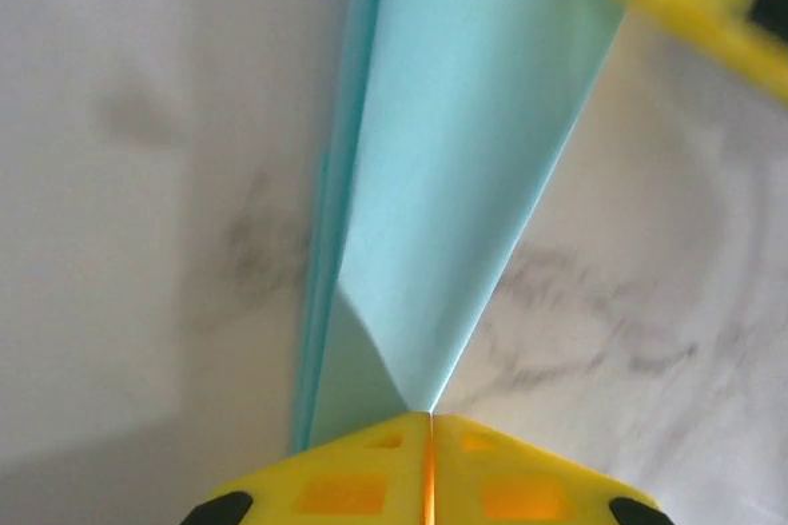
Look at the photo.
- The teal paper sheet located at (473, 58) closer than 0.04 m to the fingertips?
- no
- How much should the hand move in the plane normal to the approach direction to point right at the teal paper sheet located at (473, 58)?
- 0.006 m right; 0.063 m up
